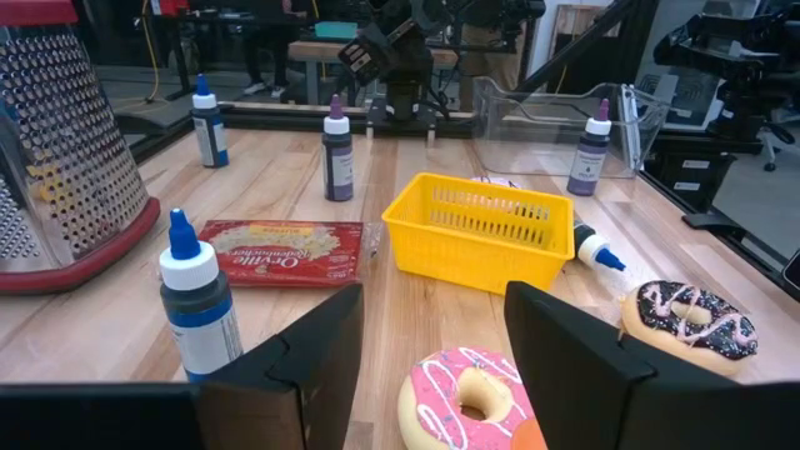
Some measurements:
(1) If you stood facing the lens, would the grater be on your right compared to the pink-iced doughnut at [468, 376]?
Solution: Yes.
(2) From the camera's own point of view, is the grater toward its right or left?
Solution: Left.
